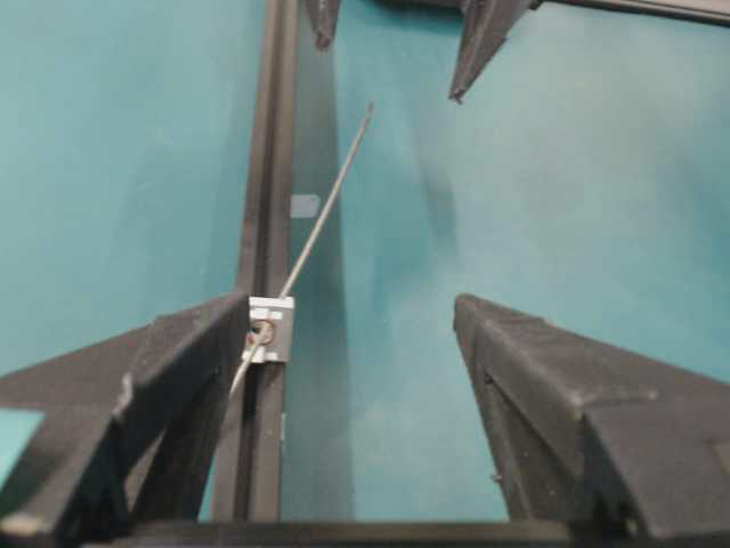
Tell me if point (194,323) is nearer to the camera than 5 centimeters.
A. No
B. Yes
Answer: A
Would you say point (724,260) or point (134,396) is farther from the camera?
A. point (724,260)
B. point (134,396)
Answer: A
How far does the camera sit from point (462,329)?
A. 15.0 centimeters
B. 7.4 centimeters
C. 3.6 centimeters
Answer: A
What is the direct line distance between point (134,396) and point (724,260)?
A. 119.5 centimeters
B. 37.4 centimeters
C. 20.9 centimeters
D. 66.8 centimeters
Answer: B
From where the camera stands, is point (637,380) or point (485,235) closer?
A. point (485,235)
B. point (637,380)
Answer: B
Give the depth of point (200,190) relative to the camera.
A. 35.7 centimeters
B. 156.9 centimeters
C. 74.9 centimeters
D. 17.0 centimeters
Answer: A
